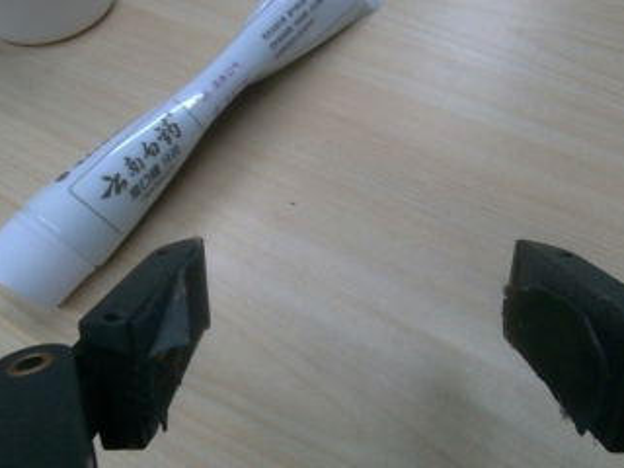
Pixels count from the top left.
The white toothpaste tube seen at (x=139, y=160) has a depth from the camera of 140 mm.
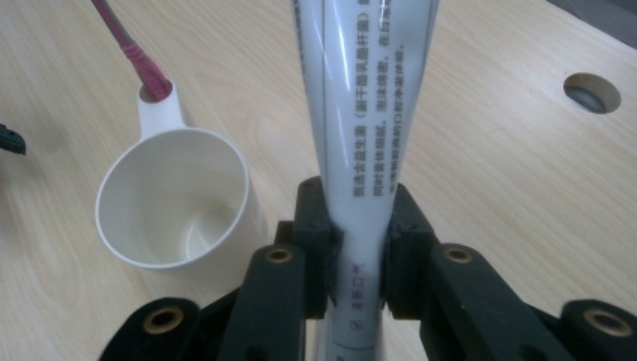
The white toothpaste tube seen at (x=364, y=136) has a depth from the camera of 69 mm.
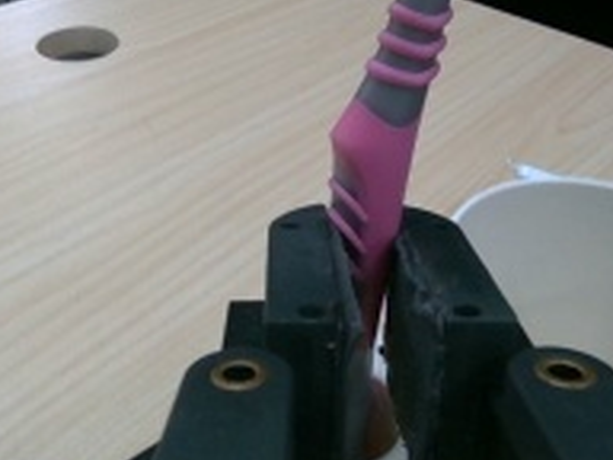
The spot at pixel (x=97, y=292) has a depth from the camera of 266 mm.
